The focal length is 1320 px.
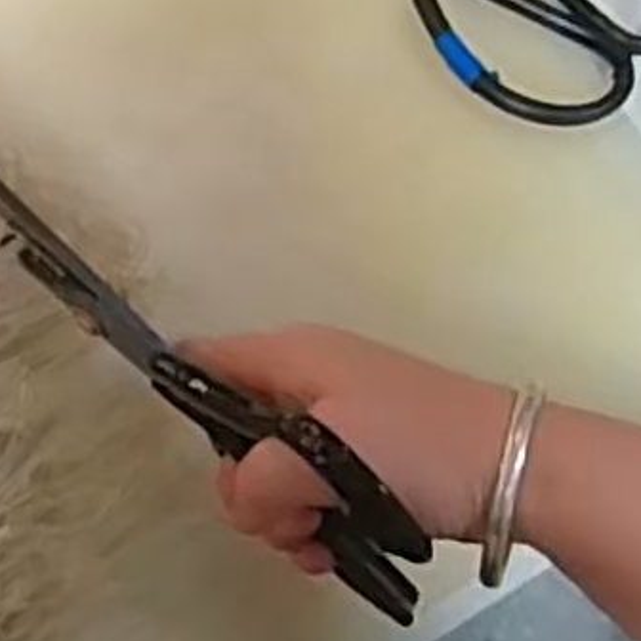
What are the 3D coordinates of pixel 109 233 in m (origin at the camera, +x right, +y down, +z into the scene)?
(-0.080, -0.033, 0.495)

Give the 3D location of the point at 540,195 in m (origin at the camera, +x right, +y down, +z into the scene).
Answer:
(0.089, -0.052, 0.547)

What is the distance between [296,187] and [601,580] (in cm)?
22.4

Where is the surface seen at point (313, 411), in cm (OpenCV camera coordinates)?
(-0.2, 2.6, 38.6)

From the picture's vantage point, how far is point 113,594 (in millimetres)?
486

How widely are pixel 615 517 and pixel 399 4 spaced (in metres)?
0.258

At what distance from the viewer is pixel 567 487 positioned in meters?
0.379

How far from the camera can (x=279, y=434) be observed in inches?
15.43

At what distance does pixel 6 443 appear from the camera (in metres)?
0.470

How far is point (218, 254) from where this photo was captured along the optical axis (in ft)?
1.764

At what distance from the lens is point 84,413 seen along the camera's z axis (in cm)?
48.1

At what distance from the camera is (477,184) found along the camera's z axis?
0.544 m

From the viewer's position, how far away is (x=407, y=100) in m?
0.544

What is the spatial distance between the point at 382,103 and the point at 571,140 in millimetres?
79

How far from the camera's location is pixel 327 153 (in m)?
0.544
